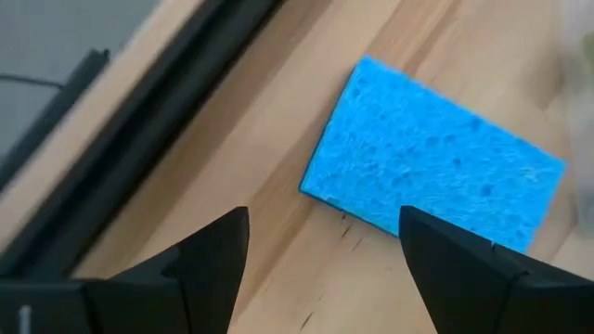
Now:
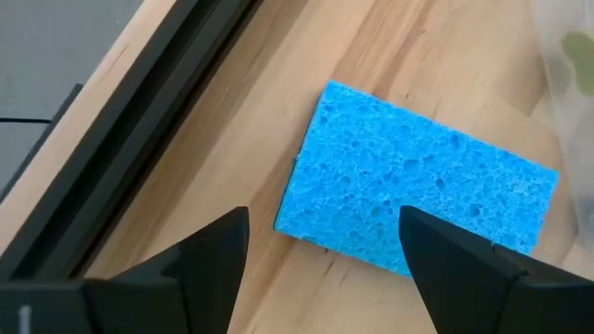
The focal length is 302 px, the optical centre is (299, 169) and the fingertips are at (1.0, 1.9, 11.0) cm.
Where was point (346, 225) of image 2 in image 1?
[368, 192]
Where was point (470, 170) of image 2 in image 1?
[486, 152]
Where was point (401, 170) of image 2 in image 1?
[423, 146]
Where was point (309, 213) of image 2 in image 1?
[335, 177]
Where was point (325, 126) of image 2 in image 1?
[356, 98]
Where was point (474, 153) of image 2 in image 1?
[491, 137]
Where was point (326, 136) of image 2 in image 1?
[356, 108]
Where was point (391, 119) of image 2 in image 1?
[419, 98]
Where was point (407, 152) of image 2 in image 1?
[430, 130]
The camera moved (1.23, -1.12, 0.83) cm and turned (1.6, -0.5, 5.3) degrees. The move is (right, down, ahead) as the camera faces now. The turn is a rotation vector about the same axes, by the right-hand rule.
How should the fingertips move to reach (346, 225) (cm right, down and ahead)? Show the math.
Same point in image 1: (368, 192)
Lens distortion: small
With the camera's turn undone = (368, 192) rotated by (-1.6, 0.5, -5.3) degrees = (373, 194)
Disparity in y = 194 − 225 = -31 px
Pixels from centre = 194 − 169 = 25 px
Depth = (focal length × move down − pixels from centre × move ahead) / disparity = (302 × (-1.12) − 25 × 0.83) / (-31) = (-338.24 − 20.75) / (-31) = -358.99 / (-31) = 11.6 cm
Right of the camera = (x − centre x) × depth / focal length = (346 − 299) × 11.6 / 302 = 1.8 cm
Down from the camera = (y − centre y) × depth / focal length = (225 − 169) × 11.6 / 302 = 2.2 cm
Offset = (right, down, depth) − fingertips = (1.8, 2.2, 11.6) − (1.0, 1.9, 11.0) = (0.8, 0.3, 0.6) cm
If I closed now, would that point be between the fingertips? maybe
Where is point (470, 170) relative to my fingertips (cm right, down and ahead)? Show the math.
Same point in image 1: (486, 152)
Lens distortion: small
With the camera's turn undone = (486, 152) rotated by (-1.6, 0.5, -5.3) degrees = (487, 143)
Disparity in y = 143 − 170 = -27 px
Pixels from centre = 143 − 169 = -26 px
Depth = (focal length × move down − pixels from centre × move ahead) / disparity = (302 × (-1.12) − (-26) × 0.83) / (-27) = (-338.24 − (-21.58)) / (-27) = -316.66 / (-27) = 11.7 cm
Right of the camera = (x − centre x) × depth / focal length = (470 − 299) × 11.7 / 302 = 6.6 cm
Down from the camera = (y − centre y) × depth / focal length = (170 − 169) × 11.7 / 302 = 0.0 cm
Offset = (right, down, depth) − fingertips = (6.6, 0.0, 11.7) − (1.0, 1.9, 11.0) = (5.6, -1.9, 0.7) cm
If I closed now, would that point be between the fingertips? no
